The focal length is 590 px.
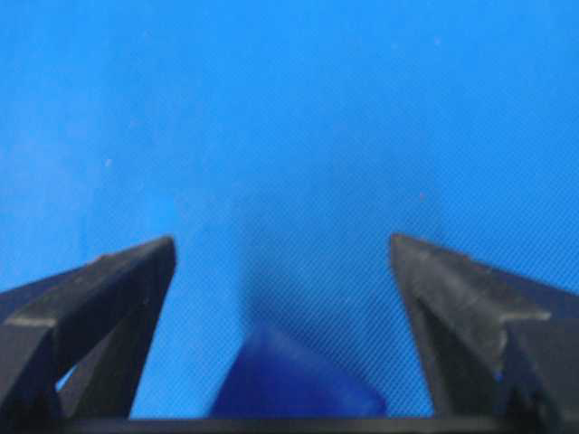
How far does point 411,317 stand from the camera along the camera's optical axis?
5.45 inches

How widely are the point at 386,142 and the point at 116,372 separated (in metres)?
0.134

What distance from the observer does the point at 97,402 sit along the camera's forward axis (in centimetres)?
11.7

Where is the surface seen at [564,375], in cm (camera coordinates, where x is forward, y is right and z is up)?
(7.8, 3.7, -2.0)

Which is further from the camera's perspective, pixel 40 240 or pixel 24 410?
pixel 40 240

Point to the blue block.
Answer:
(291, 382)

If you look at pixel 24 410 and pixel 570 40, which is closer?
pixel 24 410

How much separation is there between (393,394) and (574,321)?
11.2 centimetres

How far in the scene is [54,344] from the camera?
0.305 ft

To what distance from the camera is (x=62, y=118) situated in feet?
0.739

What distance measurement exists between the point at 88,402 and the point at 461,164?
153mm

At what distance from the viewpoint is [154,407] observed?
19.6cm

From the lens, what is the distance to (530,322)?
8.9cm

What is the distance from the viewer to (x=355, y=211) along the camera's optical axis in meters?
0.212

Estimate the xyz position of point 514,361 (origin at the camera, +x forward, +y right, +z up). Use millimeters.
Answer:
(88, 34, -21)

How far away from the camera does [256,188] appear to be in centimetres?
21.7

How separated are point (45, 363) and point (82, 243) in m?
0.128

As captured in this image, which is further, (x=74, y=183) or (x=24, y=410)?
(x=74, y=183)
